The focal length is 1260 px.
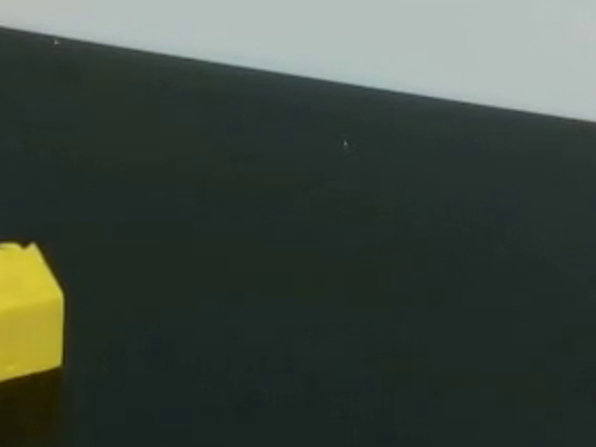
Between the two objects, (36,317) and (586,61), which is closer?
(36,317)

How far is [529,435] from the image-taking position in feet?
1.300

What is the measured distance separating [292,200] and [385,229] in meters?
0.036

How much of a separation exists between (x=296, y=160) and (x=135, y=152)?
0.063 meters

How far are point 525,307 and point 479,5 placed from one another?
0.498 ft

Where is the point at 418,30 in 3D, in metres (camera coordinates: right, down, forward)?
(0.051, -0.081, 0.546)

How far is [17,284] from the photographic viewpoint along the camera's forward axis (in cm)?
37.4

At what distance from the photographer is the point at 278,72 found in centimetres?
55.2

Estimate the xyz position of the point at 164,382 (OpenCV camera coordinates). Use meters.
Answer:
(-0.041, 0.049, 0.386)

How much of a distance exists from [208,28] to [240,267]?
0.151 metres

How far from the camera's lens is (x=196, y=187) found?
46.7 cm

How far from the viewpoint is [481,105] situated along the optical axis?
1.810 feet

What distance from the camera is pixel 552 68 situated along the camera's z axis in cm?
55.3

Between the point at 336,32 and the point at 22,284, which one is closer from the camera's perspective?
the point at 22,284

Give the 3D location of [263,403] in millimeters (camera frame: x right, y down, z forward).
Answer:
(-11, 56, 386)

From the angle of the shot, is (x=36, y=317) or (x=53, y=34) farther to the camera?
(x=53, y=34)

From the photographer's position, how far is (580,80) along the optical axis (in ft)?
1.822

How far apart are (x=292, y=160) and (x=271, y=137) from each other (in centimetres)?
1.6

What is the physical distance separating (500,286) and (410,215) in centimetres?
4.6

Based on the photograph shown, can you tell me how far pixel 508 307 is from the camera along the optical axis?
445mm

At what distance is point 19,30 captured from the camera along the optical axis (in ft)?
1.761
